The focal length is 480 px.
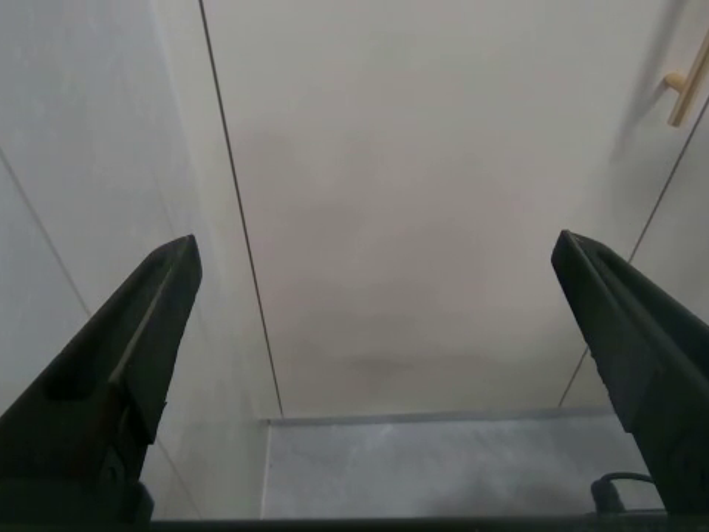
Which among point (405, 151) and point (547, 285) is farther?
point (547, 285)

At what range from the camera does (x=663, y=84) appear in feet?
1.268

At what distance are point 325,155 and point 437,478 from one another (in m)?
0.552

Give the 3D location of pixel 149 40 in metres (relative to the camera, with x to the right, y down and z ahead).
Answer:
(-0.142, -0.156, 0.328)

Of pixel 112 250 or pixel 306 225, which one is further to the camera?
pixel 306 225

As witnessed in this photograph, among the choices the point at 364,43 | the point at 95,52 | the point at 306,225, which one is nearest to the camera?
the point at 95,52

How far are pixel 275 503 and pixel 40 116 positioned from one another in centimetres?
63.9

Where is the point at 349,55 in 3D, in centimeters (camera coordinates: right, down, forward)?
(-0.5, -15.7, 36.0)

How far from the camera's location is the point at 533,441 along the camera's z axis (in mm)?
788

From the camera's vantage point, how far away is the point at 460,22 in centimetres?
34.8

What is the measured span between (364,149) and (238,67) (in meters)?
0.120

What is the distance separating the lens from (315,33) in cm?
34.8

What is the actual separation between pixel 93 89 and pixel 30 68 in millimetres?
50

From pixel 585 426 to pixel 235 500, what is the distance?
0.597 m

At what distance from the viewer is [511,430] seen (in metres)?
0.802

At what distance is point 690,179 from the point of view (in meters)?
0.442

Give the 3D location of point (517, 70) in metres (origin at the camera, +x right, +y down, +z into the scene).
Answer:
(0.125, -0.151, 0.373)

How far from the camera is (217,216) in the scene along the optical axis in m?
0.453

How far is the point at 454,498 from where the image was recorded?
712 mm

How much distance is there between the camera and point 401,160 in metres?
0.422

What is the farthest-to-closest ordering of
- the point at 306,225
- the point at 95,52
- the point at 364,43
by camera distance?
the point at 306,225 → the point at 364,43 → the point at 95,52

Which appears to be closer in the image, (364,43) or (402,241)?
(364,43)

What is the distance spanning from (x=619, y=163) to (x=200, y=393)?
0.429 metres
